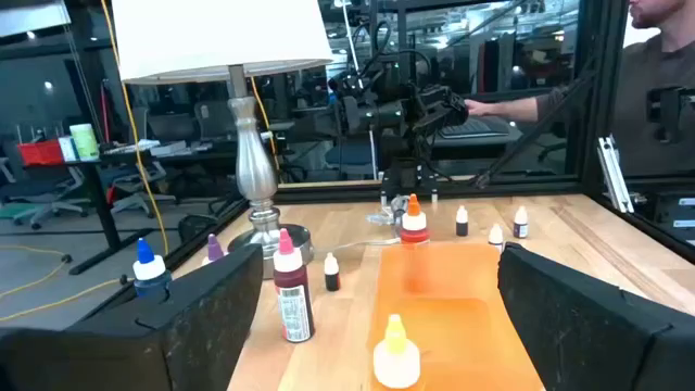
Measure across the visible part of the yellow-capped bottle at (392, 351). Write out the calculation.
True size ≈ 2.6 cm
Edge pixels: (374, 351), (419, 351)
Size in the image = 419 - 374 = 45 px
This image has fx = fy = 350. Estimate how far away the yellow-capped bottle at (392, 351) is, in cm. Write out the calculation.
Distance from the camera = focal length × true size / size in the image = 350 × 2.6 / 45 = 20.2 cm
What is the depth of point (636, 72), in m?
0.721
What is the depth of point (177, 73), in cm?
37.4
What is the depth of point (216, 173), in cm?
333.4
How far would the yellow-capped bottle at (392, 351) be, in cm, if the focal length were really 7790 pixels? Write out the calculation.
Distance from the camera = focal length × true size / size in the image = 7790 × 2.6 / 45 = 450.1 cm
